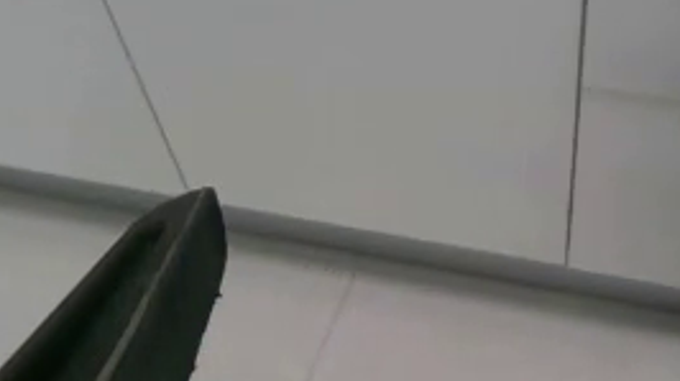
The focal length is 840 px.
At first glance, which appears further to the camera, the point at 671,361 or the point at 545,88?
the point at 671,361

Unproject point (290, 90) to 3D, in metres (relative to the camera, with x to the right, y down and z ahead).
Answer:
(-0.039, -0.081, 0.712)

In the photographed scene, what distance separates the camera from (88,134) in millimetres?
852

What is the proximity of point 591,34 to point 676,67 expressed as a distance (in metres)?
0.063

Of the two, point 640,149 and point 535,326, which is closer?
point 640,149

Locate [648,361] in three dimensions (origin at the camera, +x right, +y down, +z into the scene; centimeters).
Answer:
(30.3, 16.9, 78.6)

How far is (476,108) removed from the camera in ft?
2.142

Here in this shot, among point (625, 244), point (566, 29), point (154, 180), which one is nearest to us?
point (566, 29)

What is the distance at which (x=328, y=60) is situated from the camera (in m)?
0.673

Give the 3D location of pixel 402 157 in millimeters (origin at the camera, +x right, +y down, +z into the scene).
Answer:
(55, -28, 721)

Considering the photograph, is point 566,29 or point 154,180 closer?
point 566,29

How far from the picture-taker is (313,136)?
744 millimetres

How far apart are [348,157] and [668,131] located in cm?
27.6

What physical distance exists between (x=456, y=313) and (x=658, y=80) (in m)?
0.364

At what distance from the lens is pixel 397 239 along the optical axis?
0.885 metres

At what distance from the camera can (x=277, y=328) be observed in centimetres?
87.1

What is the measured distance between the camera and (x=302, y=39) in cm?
66.7

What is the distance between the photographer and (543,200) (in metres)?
0.700

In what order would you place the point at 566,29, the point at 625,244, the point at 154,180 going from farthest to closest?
the point at 154,180
the point at 625,244
the point at 566,29

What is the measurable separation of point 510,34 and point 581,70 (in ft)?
0.190

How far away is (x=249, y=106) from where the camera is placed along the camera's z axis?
743mm

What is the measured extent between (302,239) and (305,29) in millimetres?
330

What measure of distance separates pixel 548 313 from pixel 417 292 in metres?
0.138
